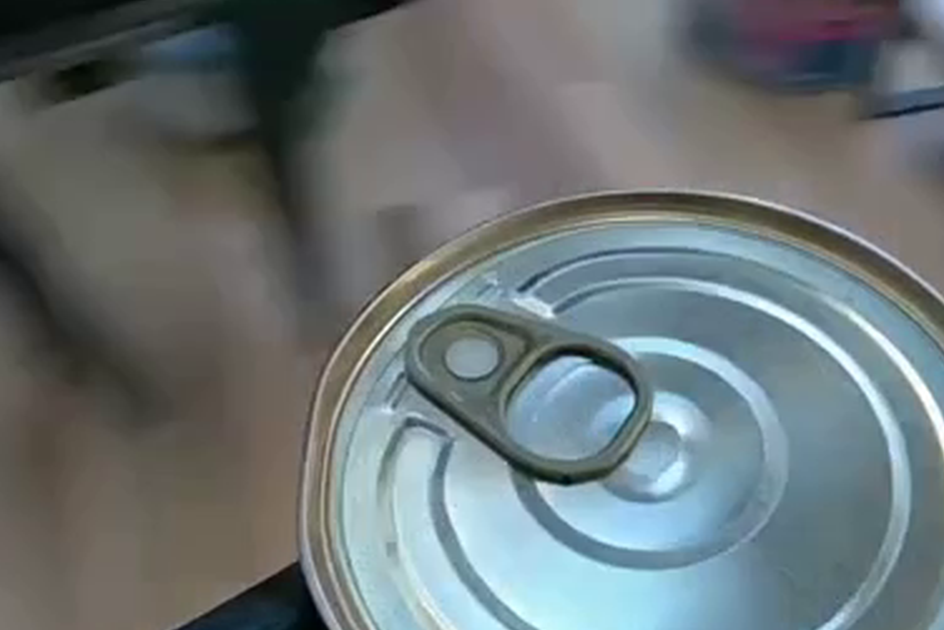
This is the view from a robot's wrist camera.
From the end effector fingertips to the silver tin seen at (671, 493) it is 2.6 cm.
